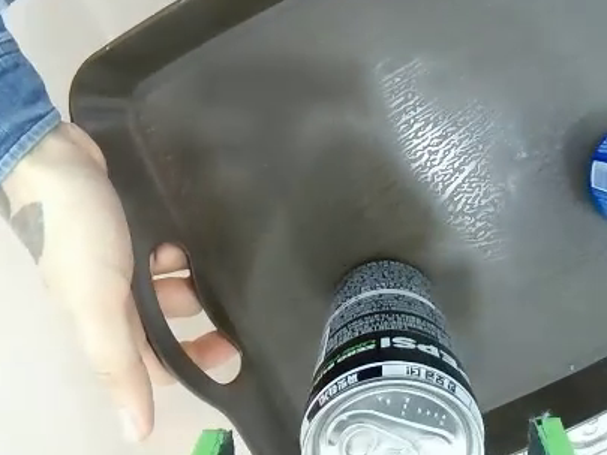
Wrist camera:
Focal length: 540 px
(1) How long would a straight line from the surface at (310, 21) to the surface at (231, 123) be, in mm?
Solution: Looks like 66 millimetres.
(2) How far is the surface at (224, 301) from where the picture was taken, in mm?
Solution: Approximately 297 millimetres.
(3) Say the depth of the surface at (306, 353). In mm, please.
Solution: Approximately 299 millimetres.
(4) How far away does the surface at (486, 15) sit from the point where this was shot, in mm?
Solution: Its depth is about 249 millimetres.
